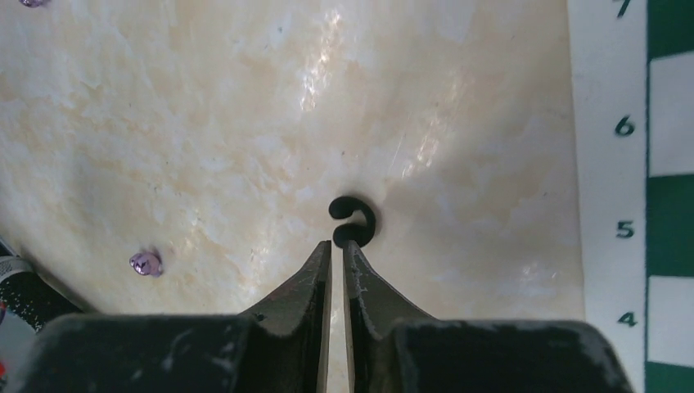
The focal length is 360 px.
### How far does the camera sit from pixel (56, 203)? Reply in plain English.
Looking through the camera, pixel (56, 203) is about 351 millimeters away.

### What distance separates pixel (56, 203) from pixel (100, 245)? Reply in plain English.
The actual distance between pixel (56, 203) and pixel (100, 245) is close to 70 millimeters.

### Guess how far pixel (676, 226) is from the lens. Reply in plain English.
The distance between the lens and pixel (676, 226) is 119 millimeters.

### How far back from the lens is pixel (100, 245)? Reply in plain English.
Pixel (100, 245) appears at a camera distance of 334 millimeters.

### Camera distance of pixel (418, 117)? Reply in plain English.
The camera sees pixel (418, 117) at a depth of 151 millimeters.

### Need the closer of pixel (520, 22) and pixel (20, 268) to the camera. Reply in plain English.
From the camera's viewpoint, the closer of pixel (520, 22) and pixel (20, 268) is pixel (520, 22).

